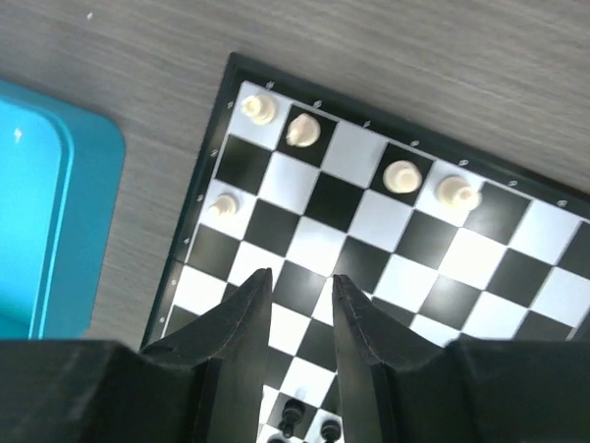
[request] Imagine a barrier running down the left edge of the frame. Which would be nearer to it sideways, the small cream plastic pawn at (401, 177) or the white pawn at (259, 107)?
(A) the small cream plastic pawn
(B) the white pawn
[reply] (B) the white pawn
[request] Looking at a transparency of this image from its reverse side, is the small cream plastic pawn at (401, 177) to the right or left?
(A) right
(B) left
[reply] (B) left
